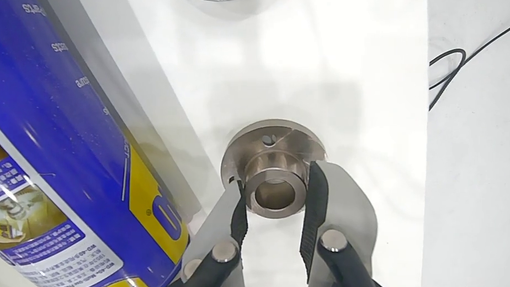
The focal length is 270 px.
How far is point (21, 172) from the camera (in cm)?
7.8
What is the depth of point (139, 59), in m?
0.11
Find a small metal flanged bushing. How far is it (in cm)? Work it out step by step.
Location: (270, 154)
Opposite edges: (250, 209), (289, 121)
Size in pixels = √((289 − 250)² + (209 − 121)²) = 96 px
Physical size ≈ 4.5 cm
Depth = focal length × physical size / size in pixels = 270 × 4.5 / 96 = 12.7 cm
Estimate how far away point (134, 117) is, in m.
0.13
